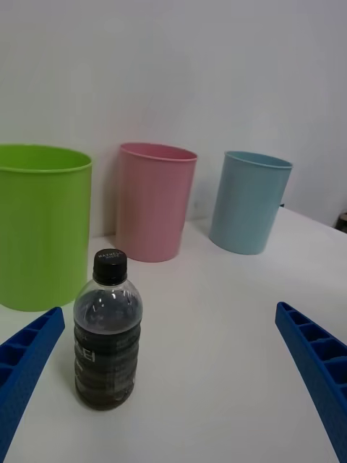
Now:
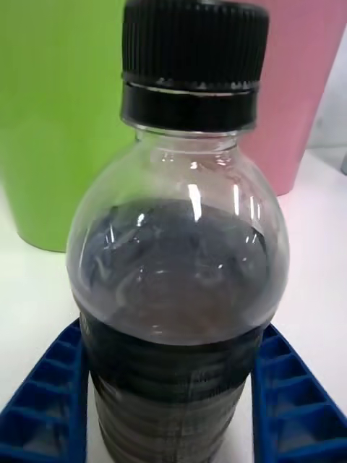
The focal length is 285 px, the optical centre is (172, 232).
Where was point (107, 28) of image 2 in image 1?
[72, 198]
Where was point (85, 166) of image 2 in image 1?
[56, 260]
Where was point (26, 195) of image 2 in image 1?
[15, 278]
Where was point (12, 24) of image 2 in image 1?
[28, 202]
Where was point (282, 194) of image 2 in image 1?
[171, 258]
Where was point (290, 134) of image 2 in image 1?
[171, 225]
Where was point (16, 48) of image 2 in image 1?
[27, 210]
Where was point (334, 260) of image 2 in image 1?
[196, 298]
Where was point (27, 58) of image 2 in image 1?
[32, 214]
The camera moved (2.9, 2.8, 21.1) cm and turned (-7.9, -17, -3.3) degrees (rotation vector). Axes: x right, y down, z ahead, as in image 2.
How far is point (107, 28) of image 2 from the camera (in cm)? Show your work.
In image 1: (72, 198)
Lens distortion: small
Corrected for the turn = (72, 198) rotated by (7.9, 17, 3.3) degrees = (162, 157)
Shift in y = 157 − 28 = 129 px
Pixels from centre = 157 − 232 = -75 px
Depth = (focal length × move down − pixels from centre × move ahead) / shift = (285 × 2.8 − (-75) × 21.1) / 129 = (798 − (-1582.5)) / 129 = 2380.5 / 129 = 18.5 cm
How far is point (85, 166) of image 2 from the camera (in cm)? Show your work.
In image 1: (56, 260)
Lens distortion: small
Corrected for the turn = (56, 260) rotated by (7.9, 17, 3.3) degrees = (146, 216)
Shift in x = 146 − 85 = 61 px
Pixels from centre = 146 − 172 = -26 px
Depth = (focal length × move right − pixels from centre × move ahead) / shift = (285 × 2.9 − (-26) × 21.1) / 61 = (826.5 − (-548.6)) / 61 = 1375.1 / 61 = 22.5 cm
